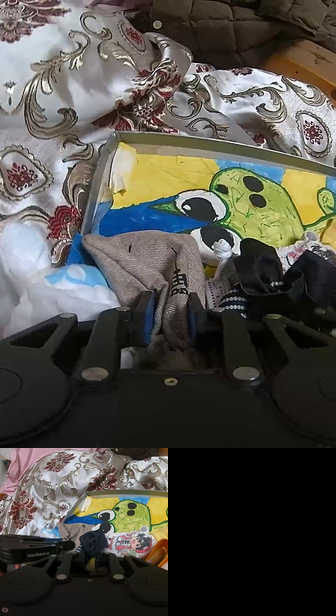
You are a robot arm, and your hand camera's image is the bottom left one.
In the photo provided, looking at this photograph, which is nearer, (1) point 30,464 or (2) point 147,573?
(2) point 147,573

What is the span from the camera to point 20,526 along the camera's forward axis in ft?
1.00

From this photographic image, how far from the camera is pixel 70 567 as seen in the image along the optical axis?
68 mm

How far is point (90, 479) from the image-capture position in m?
0.28

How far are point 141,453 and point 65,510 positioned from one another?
40.2 centimetres

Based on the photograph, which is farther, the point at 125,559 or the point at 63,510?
the point at 63,510

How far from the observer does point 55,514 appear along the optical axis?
1.025 feet

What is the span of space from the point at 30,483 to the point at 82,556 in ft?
1.24

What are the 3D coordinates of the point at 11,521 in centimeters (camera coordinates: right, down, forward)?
(-28.5, -3.7, 30.0)

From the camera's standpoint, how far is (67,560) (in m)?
0.08

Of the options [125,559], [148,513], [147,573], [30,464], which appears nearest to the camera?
[147,573]

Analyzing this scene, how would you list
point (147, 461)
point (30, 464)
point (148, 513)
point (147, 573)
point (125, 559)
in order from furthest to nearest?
point (30, 464) > point (147, 461) > point (148, 513) > point (125, 559) > point (147, 573)

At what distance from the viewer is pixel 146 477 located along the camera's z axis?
0.21 m

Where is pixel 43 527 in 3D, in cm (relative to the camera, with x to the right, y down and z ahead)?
(-12.7, -1.4, 28.3)

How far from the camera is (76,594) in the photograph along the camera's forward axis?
0.04 metres

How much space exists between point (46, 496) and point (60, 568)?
295mm

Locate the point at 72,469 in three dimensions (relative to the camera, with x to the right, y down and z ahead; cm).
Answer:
(-4.3, -21.8, 28.6)

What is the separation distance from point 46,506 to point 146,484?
0.34 m

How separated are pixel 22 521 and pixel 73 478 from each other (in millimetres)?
242

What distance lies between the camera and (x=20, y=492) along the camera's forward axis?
32.5 centimetres

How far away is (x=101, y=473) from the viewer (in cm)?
27.0

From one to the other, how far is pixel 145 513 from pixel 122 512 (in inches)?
1.96

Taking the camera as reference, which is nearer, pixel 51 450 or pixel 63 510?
pixel 63 510
